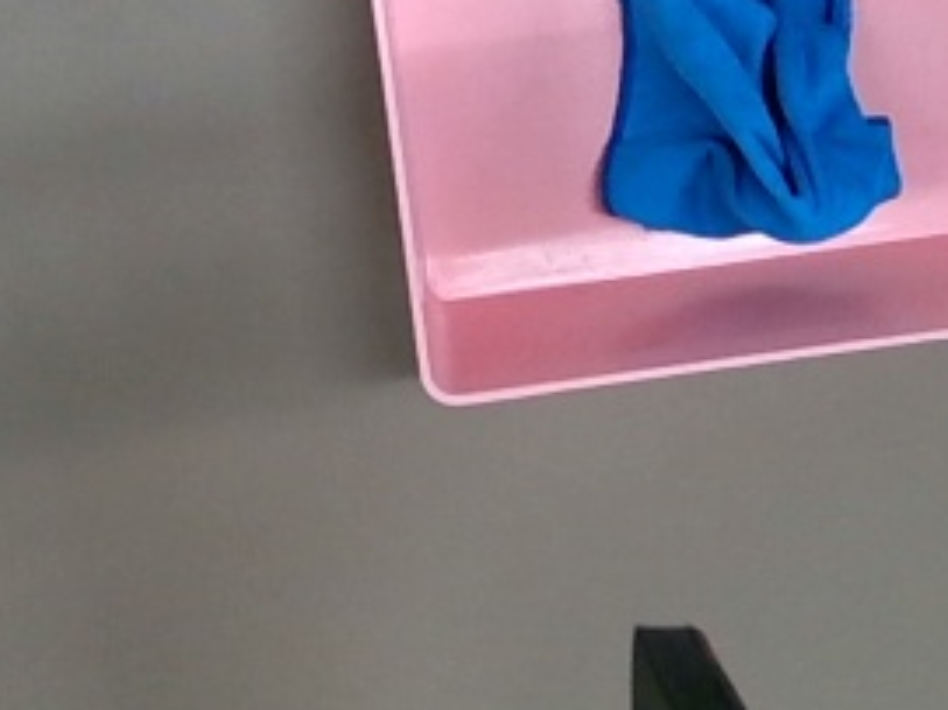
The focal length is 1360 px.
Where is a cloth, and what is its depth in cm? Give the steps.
Location: (739, 138)
Edges: (620, 97), (851, 26)
Span in pixels = √((851 − 620)² + (97 − 26)²) = 242 px
Physical span ≈ 10.2 cm
Distance = focal length × physical span ÷ span in pixels = 1360 × 10.2 ÷ 242 = 57.3 cm
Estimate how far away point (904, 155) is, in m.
0.613
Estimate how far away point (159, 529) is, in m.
0.652
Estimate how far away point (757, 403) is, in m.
0.637
